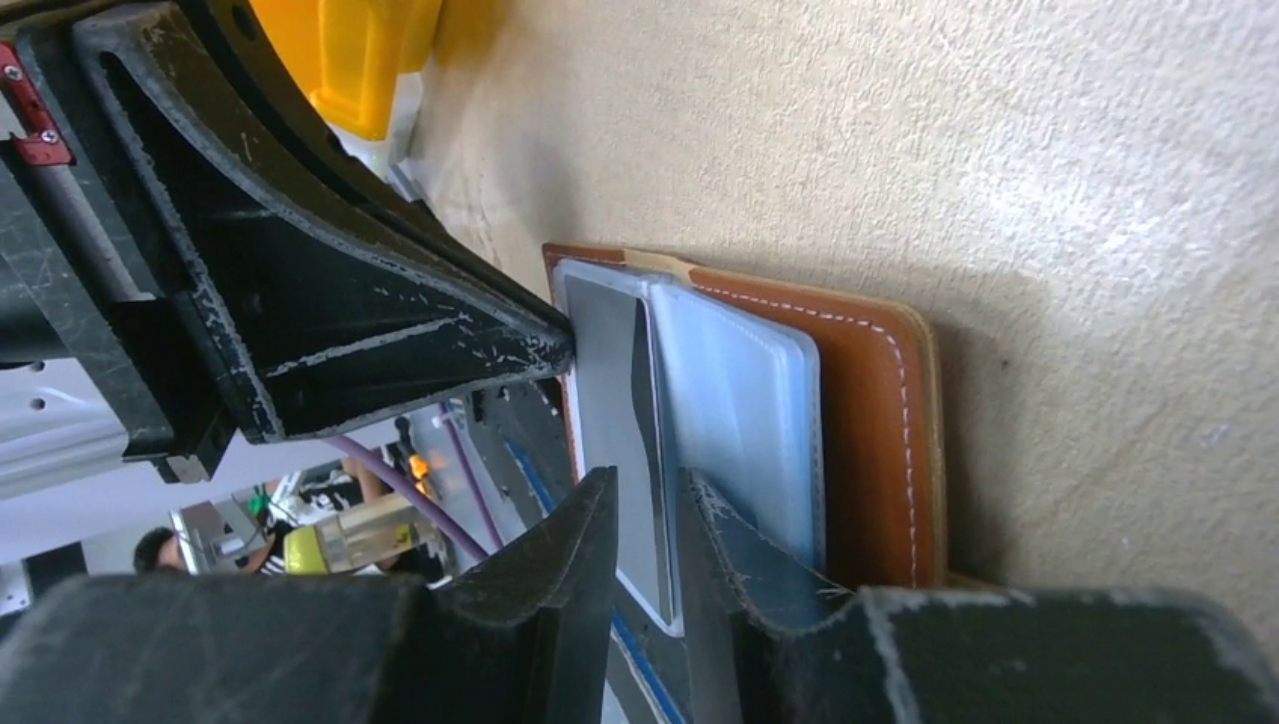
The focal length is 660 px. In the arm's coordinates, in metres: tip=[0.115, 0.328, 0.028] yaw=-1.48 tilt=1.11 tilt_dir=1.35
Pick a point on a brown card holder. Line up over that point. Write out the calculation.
Brown card holder: pixel (872, 335)
Spot straight below the gripper: (712, 463)
Gap right in the image ~ 0.045 m
Gap up in the image ~ 0.057 m
Image right, in the arm's axes = (cos(yaw), sin(yaw)) = (cos(-1.48), sin(-1.48)) = (0.091, -0.996)
Image up, in the arm's axes = (-sin(yaw), cos(yaw)) = (0.996, 0.091)
Move = gap right * image right + gap up * image up = 0.045 * (0.091, -0.996) + 0.057 * (0.996, 0.091) = (0.061, -0.040) m
Target = tip + move = (0.115, 0.328) + (0.061, -0.040) = (0.176, 0.288) m
Distance to move = sqrt(0.061**2 + (-0.040)**2) = 0.073 m
Lined up to begin with (within 0.02 m)? 0.073 >= 0.02, so no
